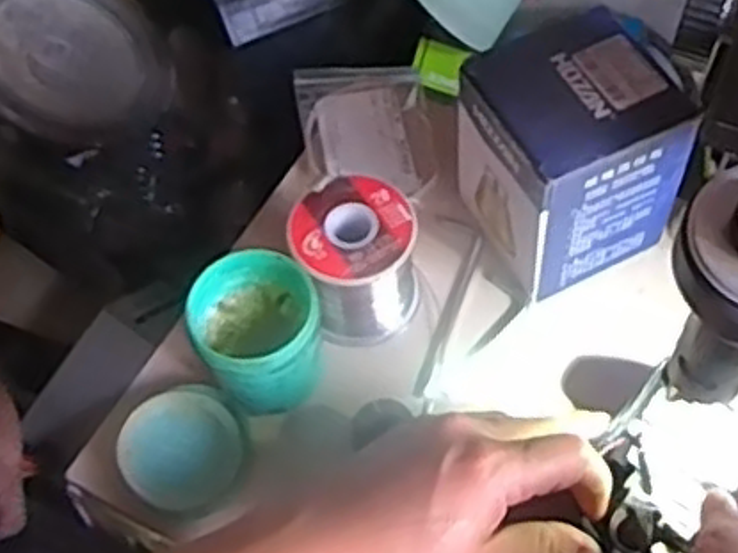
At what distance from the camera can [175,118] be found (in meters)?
1.028

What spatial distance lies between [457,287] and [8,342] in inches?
24.84

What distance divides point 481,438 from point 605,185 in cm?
13.8

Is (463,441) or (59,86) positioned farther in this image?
(59,86)

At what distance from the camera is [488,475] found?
40.3 centimetres

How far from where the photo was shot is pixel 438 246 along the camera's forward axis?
1.879ft

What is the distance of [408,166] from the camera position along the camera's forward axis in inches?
22.87

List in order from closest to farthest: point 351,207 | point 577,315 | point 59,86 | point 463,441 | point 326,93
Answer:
point 463,441 → point 351,207 → point 326,93 → point 577,315 → point 59,86

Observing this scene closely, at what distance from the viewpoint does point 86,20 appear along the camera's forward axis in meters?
0.965

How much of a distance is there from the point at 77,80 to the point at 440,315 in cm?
57.0

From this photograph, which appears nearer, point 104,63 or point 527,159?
point 527,159

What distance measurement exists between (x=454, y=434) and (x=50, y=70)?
2.241 ft

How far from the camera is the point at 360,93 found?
60.8 cm

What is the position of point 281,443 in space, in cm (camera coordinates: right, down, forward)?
(-4.4, 8.4, 50.6)

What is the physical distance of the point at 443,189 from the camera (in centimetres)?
57.4

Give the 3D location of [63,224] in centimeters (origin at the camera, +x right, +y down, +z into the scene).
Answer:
(-26.6, -4.5, 87.5)

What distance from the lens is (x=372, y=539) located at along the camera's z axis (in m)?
0.400

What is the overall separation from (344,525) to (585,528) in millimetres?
110

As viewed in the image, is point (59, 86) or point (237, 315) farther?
point (59, 86)

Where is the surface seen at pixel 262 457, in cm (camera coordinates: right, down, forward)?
(-5.3, 9.1, 50.2)

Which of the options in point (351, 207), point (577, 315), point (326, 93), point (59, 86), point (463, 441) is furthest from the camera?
point (59, 86)

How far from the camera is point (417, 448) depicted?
16.40 inches

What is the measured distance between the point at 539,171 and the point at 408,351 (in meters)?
0.140
